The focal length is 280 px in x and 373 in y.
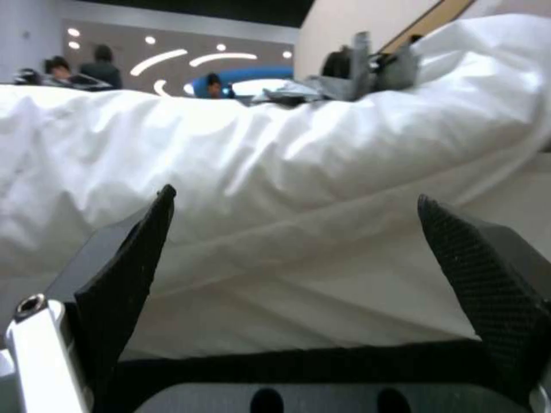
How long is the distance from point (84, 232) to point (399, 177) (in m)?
0.319

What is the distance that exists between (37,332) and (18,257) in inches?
8.21

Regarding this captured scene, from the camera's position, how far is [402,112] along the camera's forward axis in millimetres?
332

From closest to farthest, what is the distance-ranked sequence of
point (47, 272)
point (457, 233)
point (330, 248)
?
point (457, 233) → point (47, 272) → point (330, 248)

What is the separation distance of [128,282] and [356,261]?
273mm

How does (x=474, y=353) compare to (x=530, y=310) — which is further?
(x=474, y=353)

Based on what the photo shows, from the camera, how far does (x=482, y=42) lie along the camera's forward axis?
437mm

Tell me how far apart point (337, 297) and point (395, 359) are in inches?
5.09

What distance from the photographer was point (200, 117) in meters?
0.313

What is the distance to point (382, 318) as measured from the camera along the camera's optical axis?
1.100ft

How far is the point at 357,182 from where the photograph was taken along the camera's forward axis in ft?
0.997

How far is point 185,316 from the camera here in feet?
0.888

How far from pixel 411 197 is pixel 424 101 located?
9.1 cm

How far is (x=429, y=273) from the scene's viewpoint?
0.345 metres

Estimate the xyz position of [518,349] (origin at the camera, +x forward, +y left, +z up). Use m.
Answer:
(0.074, -0.065, -0.029)

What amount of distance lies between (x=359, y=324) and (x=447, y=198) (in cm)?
17.0

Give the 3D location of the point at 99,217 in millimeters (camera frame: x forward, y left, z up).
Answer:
(229, 146, -7)

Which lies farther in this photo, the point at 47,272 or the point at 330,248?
the point at 330,248

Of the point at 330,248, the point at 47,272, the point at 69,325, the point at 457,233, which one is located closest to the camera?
the point at 69,325

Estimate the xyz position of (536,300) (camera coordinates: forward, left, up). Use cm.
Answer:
(6.9, -6.6, -1.8)

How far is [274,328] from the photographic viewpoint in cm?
30.4

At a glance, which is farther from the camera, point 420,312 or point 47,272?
point 420,312

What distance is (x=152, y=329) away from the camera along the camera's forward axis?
0.265 m
